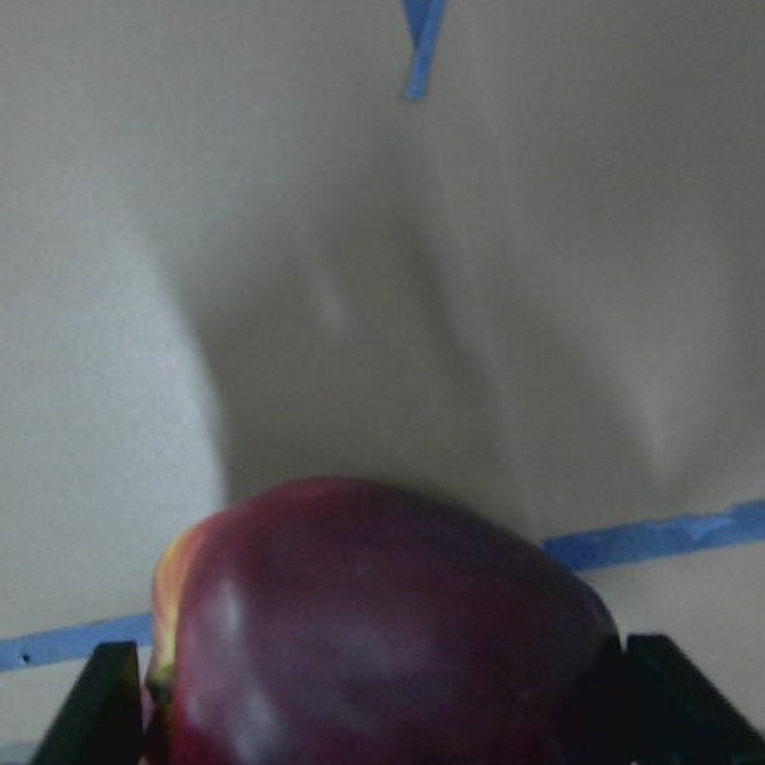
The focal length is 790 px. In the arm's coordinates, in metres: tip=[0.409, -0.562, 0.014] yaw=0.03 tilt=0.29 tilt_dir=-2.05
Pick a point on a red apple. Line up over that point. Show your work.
Red apple: pixel (359, 629)
Where the gripper would land: (374, 655)
Offset right in the image ≈ -0.002 m
Offset up in the image ≈ 0.016 m
Image right, in the arm's axes = (cos(yaw), sin(yaw)) = (cos(0.03), sin(0.03)) = (1.000, 0.030)
Image up, in the arm's axes = (-sin(yaw), cos(yaw)) = (-0.030, 1.000)
Move = offset right × image right + offset up × image up = -0.002 × (1.000, 0.030) + 0.016 × (-0.030, 1.000) = (-0.002, 0.016) m
Target = tip + move = (0.409, -0.562) + (-0.002, 0.016) = (0.407, -0.546) m
Length of the move = √((-0.002)² + 0.016²) = 0.016 m
Lined up to begin with (within 0.02 m)? 0.016 < 0.02, so yes
